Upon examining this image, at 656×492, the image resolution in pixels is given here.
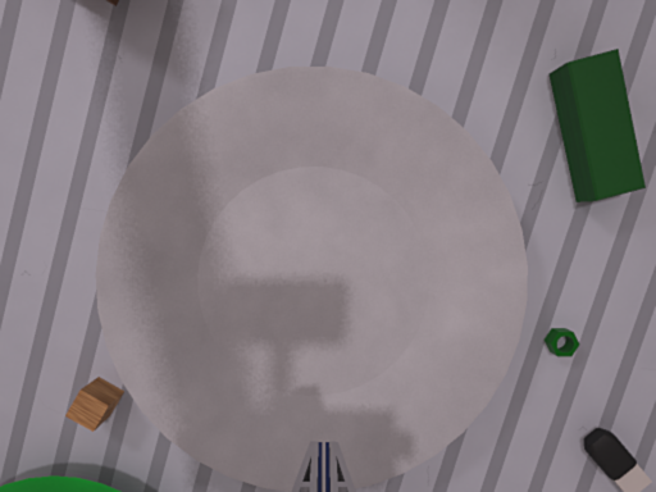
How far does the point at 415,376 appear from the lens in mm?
247

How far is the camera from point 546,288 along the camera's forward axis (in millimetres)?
252

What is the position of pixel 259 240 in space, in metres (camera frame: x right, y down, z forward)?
(-0.043, -0.004, 0.244)

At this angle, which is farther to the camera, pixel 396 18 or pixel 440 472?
pixel 440 472

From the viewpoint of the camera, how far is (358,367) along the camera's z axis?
0.822ft

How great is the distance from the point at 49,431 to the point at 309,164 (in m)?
0.24

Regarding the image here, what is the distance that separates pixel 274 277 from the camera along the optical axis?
0.24 meters

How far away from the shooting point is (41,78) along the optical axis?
0.782ft

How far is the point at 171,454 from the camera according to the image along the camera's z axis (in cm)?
25.8

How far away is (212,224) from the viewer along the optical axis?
242mm

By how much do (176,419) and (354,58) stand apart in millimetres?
245

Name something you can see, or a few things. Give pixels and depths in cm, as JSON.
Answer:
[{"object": "block", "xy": [597, 127], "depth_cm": 22.4}, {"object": "plug", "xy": [615, 460], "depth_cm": 24.9}, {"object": "cube", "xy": [95, 404], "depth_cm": 23.5}, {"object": "plate", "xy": [311, 276], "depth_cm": 24.6}, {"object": "nut", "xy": [568, 345], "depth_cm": 25.1}]

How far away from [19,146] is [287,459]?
0.834 ft

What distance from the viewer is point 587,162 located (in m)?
0.23

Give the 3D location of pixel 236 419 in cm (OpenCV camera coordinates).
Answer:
(-5.7, 10.8, 24.4)

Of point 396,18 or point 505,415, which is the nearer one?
point 396,18

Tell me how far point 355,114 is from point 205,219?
0.361 ft
